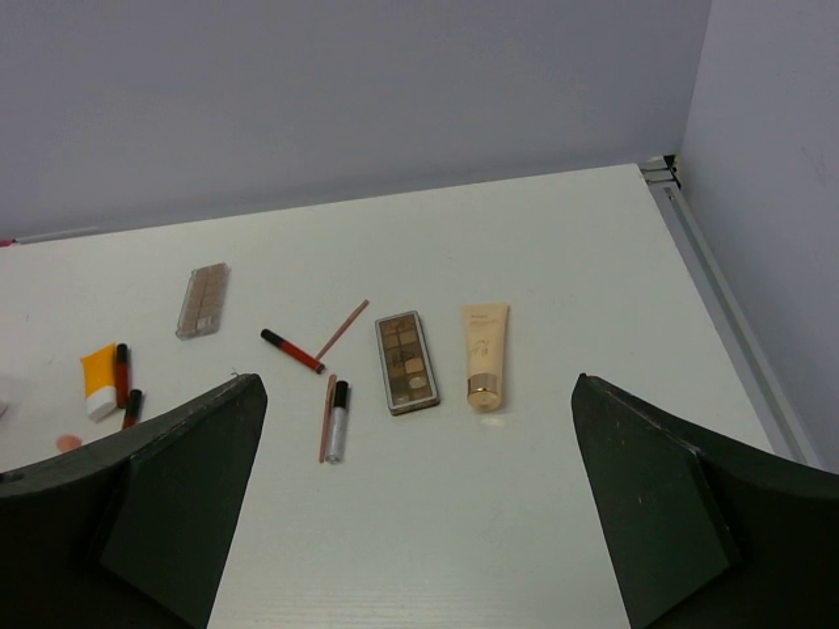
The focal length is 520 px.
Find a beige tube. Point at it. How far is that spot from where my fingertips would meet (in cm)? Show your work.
Where the fingertips would meet: pixel (415, 385), depth ≈ 14.9 cm
Beige tube: pixel (483, 351), depth ≈ 52.1 cm
Forward = object depth - fingertip depth = 52.1 - 14.9 = 37.2 cm
Right of the fingertips ≈ 6.9 cm
Down from the fingertips ≈ 1.9 cm
Straight-line distance = √(forward² + right² + down²) = √(37.2² + 6.9² + 1.9²) = 37.9 cm
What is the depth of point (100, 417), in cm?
58.6
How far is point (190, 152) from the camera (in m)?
0.786
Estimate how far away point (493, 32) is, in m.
0.643
